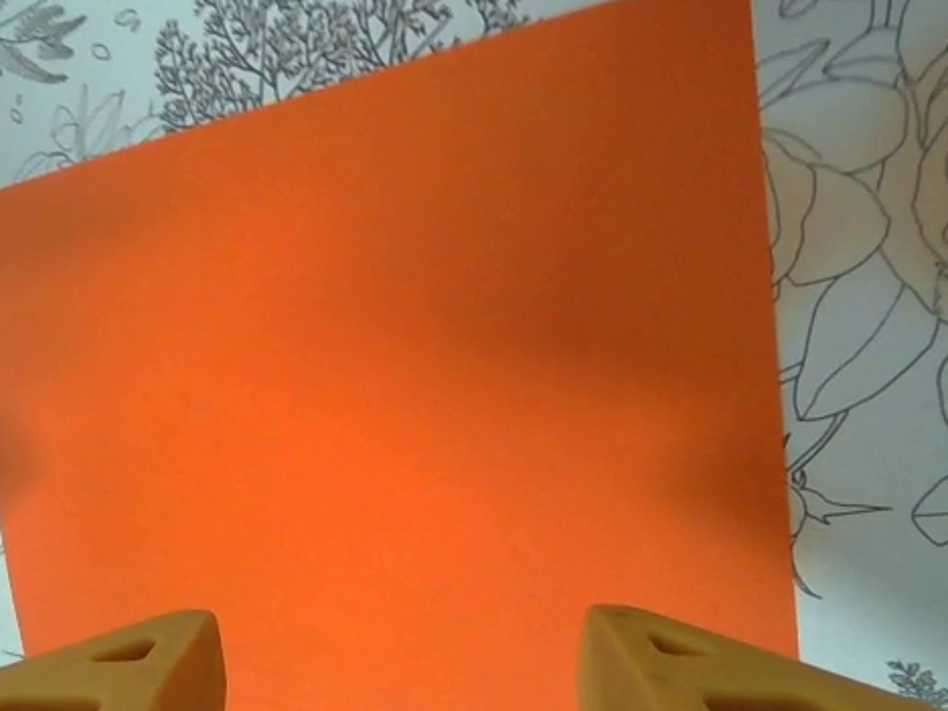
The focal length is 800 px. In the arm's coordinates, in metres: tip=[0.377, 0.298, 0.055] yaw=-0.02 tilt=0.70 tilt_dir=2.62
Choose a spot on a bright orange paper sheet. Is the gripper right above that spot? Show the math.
Bright orange paper sheet: at (383, 369)
Spot straight below the gripper: (544, 548)
Gap right in the image ≈ -0.031 m
Gap up in the image ≈ 0.025 m
Image right, in the arm's axes = (cos(yaw), sin(yaw)) = (cos(-0.02), sin(-0.02)) = (1.000, -0.020)
Image up, in the arm's axes = (-sin(yaw), cos(yaw)) = (0.020, 1.000)
Move = gap right * image right + gap up * image up = -0.031 * (1.000, -0.020) + 0.025 * (0.020, 1.000) = (-0.030, 0.026) m
New position = tip + move = (0.377, 0.298) + (-0.030, 0.026) = (0.347, 0.324) m
Length of the move = sqrt((-0.030)^2 + 0.026^2) = 0.040 m
Lined up (within 0.02 m)? 0.040 >= 0.02, so no
